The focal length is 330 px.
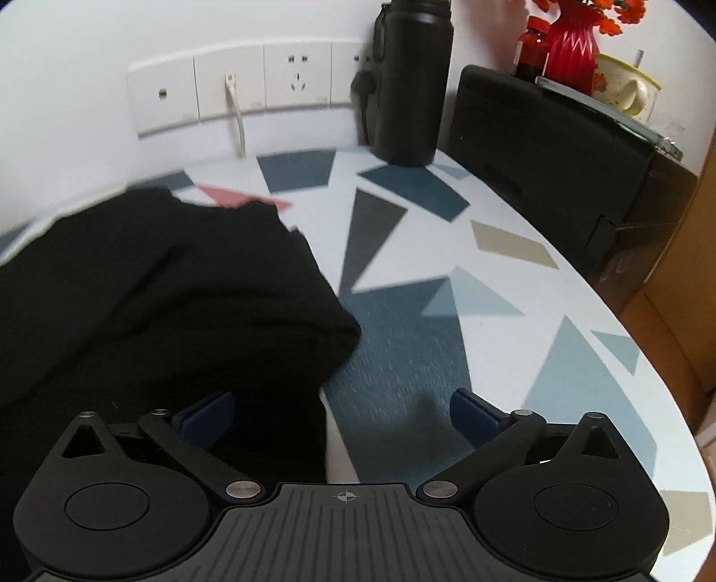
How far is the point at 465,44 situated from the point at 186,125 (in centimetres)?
42.3

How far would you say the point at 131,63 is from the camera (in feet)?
0.867

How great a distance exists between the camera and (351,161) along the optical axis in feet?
1.297

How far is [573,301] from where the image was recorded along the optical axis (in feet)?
0.806

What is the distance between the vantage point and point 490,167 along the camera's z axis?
1.264ft

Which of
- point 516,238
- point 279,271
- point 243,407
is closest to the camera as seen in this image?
point 243,407

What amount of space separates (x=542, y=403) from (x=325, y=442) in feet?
0.446

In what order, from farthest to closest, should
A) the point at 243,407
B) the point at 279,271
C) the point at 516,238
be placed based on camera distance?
the point at 516,238
the point at 279,271
the point at 243,407

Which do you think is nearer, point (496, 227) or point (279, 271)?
point (279, 271)

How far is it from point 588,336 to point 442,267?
0.452 feet

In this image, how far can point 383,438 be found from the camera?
166mm

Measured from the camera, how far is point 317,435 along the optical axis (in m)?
0.163

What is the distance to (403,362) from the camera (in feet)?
0.653

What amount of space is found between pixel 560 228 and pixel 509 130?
13.8 centimetres

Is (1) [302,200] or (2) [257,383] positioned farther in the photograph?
(1) [302,200]

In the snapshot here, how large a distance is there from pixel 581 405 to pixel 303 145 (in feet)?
1.461

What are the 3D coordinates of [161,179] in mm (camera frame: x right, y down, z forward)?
(-236, -172, 370)

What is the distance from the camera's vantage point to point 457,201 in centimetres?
34.4

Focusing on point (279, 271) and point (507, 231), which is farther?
point (507, 231)

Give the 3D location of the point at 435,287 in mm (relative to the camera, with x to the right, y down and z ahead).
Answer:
(70, -18, 246)

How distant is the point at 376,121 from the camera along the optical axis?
0.383 metres

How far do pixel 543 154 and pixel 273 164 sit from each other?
12.79 inches

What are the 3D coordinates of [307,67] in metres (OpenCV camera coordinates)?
(-0.045, -0.313, 0.349)
